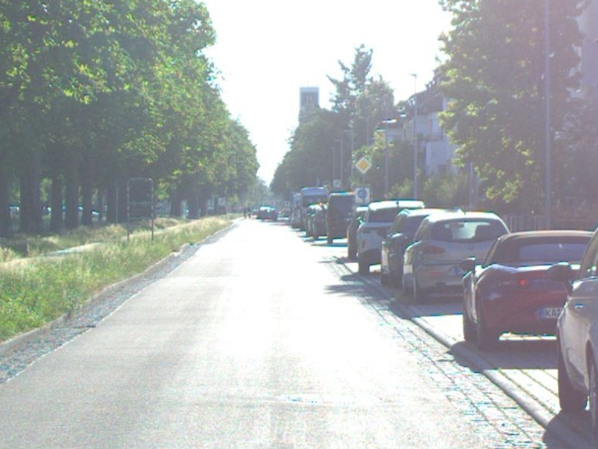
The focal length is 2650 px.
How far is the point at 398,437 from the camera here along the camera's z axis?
17.8 metres

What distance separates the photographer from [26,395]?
21284mm

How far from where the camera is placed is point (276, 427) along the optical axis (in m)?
18.2

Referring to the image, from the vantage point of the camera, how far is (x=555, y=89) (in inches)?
2871

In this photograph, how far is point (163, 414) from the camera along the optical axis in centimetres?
1941

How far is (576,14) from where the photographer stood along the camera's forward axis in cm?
7295

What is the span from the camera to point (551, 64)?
7327cm

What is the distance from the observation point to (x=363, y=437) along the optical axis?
58.3 ft
